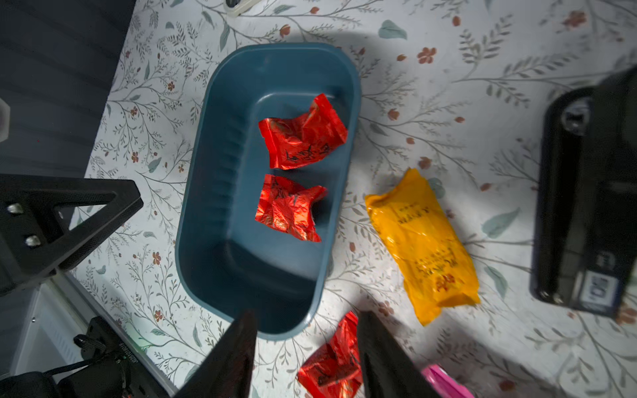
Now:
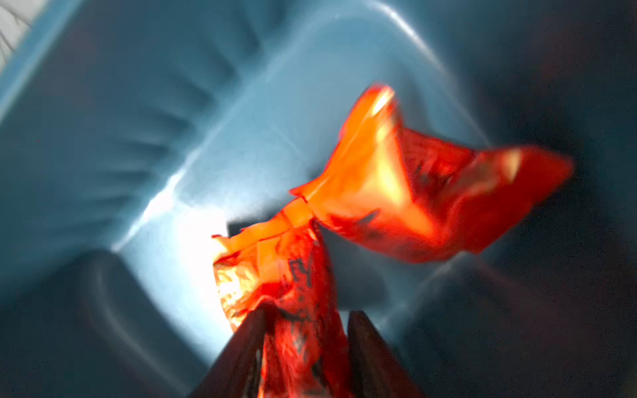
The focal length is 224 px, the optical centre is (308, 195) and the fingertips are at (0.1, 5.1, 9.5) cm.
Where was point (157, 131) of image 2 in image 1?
[224, 176]
